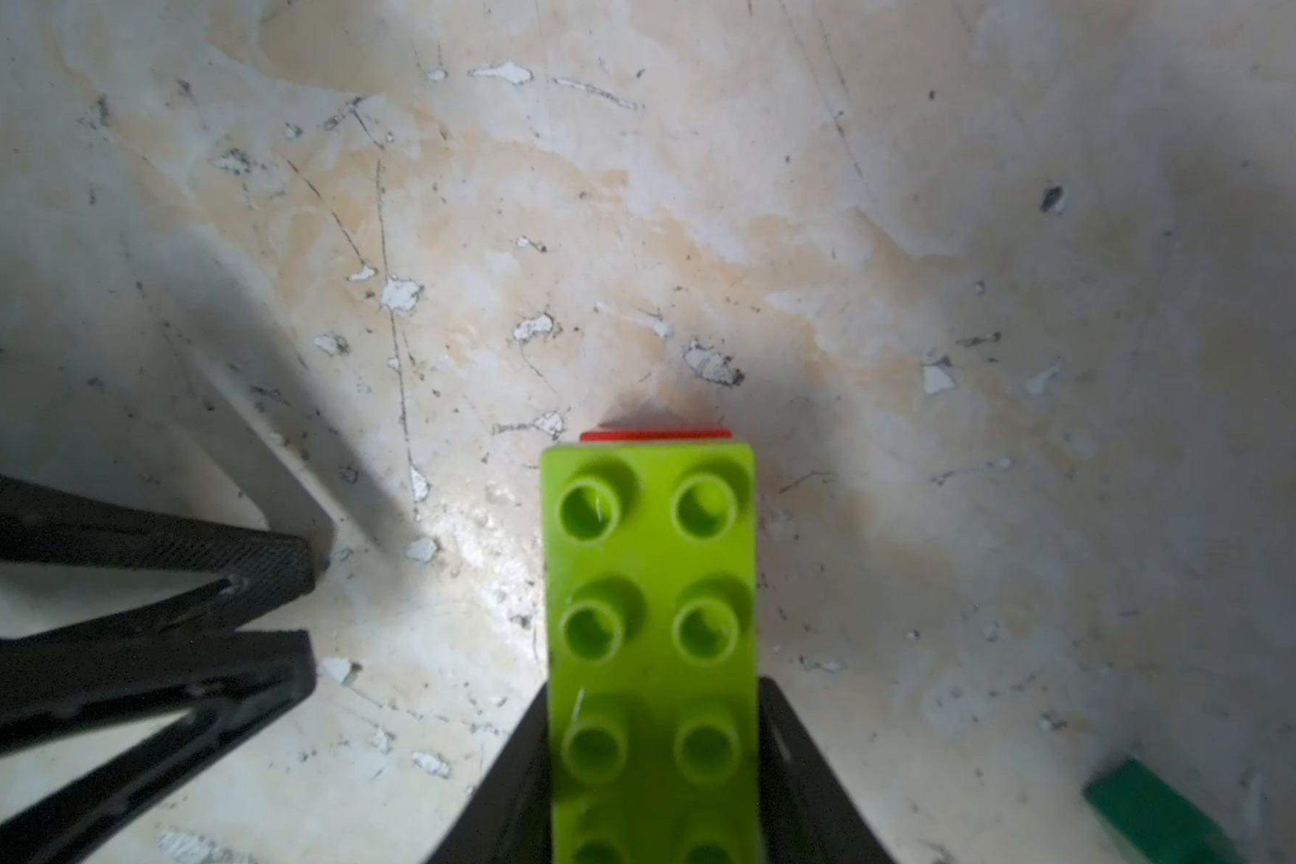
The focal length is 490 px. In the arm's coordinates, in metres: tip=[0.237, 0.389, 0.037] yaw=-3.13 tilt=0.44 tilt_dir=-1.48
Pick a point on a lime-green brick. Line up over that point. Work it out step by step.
Lime-green brick: at (649, 508)
Where the gripper would land: (647, 706)
Error right in the picture ≈ 0.000 m
Error up in the picture ≈ 0.040 m
Picture right, in the arm's axes = (cos(yaw), sin(yaw)) = (cos(-3.13), sin(-3.13)) = (-1.000, -0.012)
Picture up, in the arm's axes = (-sin(yaw), cos(yaw)) = (0.012, -1.000)
Move = error right × picture right + error up × picture up = 0.000 × (-1.000, -0.012) + 0.040 × (0.012, -1.000) = (0.000, -0.040) m
Goal = tip + move = (0.237, 0.389) + (0.000, -0.040) = (0.237, 0.349) m
Length of the move = √(0.000² + (-0.040)²) = 0.040 m
Lined up to begin with (within 0.02 m)? 0.040 ≥ 0.02, so no
